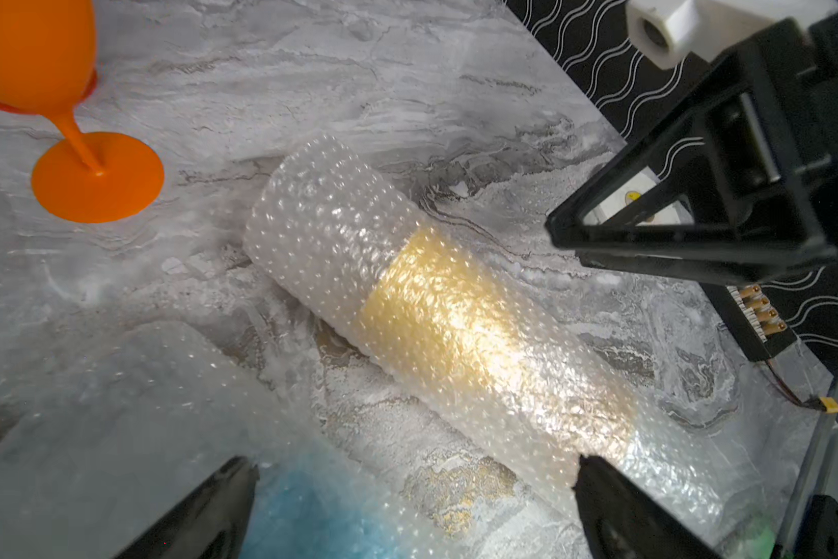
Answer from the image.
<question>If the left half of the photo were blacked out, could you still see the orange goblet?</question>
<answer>no</answer>
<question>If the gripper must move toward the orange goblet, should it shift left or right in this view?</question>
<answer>left</answer>
